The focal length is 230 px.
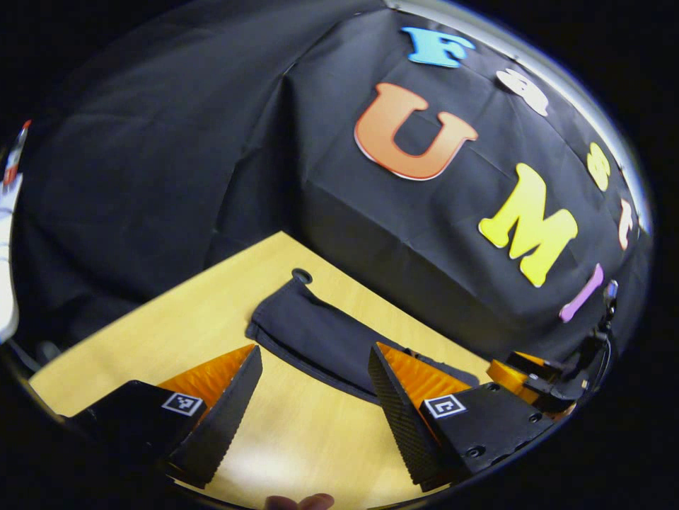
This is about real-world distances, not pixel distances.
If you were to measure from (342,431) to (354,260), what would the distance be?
0.503 metres

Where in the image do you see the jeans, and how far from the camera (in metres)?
(317,332), 0.364 metres

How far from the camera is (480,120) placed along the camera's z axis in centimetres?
45.6

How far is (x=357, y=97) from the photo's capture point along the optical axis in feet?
1.621

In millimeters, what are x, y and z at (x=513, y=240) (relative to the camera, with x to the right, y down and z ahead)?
(529, -53, 536)

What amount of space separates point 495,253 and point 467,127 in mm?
424

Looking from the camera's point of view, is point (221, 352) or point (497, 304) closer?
point (221, 352)

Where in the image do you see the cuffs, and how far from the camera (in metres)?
[278,307], 0.361 metres

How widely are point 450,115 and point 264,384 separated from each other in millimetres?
796

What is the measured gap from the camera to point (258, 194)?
2.150 ft

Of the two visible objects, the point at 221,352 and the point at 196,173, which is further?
the point at 196,173

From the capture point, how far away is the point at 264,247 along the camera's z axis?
53.1 centimetres

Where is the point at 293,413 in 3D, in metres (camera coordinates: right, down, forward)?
(-0.054, 0.226, 0.216)

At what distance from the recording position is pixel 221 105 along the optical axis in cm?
42.1

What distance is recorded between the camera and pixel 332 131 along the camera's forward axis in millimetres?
540

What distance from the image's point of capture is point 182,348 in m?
0.211

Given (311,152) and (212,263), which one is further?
(212,263)

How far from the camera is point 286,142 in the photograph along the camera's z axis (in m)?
0.567

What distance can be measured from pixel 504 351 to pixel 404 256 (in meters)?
0.651
